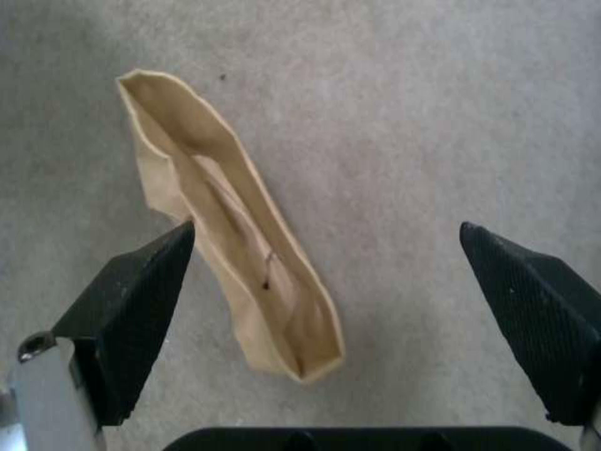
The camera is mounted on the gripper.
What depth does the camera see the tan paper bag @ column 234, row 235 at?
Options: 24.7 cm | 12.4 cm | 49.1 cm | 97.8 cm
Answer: 24.7 cm
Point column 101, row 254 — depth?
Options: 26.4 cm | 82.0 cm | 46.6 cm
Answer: 26.4 cm
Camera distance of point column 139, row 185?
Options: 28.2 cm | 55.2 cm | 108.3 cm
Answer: 28.2 cm
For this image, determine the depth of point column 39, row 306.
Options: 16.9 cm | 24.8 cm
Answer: 24.8 cm
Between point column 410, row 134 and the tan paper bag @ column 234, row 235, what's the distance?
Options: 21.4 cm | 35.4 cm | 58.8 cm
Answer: 21.4 cm
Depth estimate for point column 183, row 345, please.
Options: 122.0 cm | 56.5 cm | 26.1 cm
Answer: 26.1 cm
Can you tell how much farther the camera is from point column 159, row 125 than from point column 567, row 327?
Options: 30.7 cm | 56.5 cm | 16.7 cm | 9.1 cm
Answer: 16.7 cm
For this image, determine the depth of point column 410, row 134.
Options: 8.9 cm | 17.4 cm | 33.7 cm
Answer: 33.7 cm
